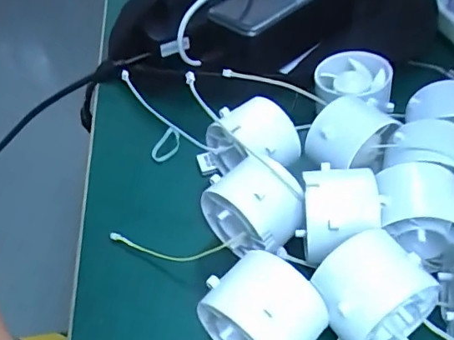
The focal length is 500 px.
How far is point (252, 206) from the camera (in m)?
0.25
